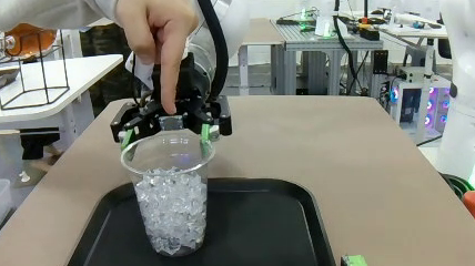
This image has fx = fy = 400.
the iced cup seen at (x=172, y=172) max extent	5.0 inches
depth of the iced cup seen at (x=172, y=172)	14.3 inches
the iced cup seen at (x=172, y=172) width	2.8 inches
